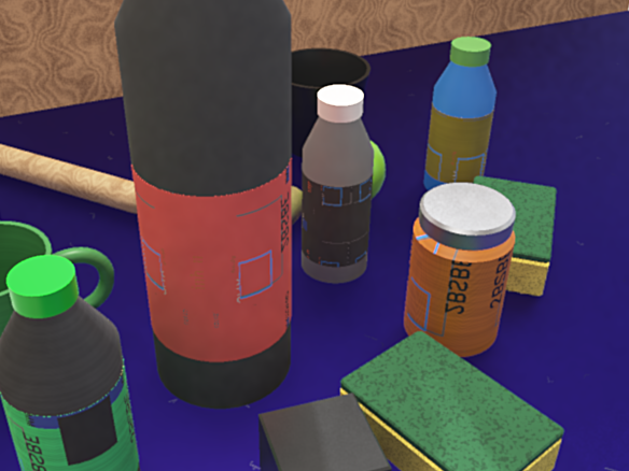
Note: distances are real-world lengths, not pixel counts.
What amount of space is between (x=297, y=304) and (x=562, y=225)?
23.8cm

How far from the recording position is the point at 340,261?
598mm

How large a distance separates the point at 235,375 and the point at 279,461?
0.094 metres

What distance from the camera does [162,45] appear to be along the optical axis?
0.372 meters

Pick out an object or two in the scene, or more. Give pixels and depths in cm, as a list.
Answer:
- bottle [336,188]: 56.1 cm

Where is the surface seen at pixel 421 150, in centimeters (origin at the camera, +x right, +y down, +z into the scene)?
(10.0, -8.0, 77.5)

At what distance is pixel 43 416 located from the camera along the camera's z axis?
0.381m

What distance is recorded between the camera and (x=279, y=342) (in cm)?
50.1

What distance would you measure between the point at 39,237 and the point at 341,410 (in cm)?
23.0

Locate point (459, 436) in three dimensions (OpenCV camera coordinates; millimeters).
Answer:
(78, 109, 450)

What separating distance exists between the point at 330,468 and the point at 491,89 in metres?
0.370

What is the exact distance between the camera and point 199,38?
1.214ft

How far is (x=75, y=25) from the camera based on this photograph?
0.982 metres

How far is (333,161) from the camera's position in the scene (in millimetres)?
552

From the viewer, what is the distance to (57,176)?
2.254 feet
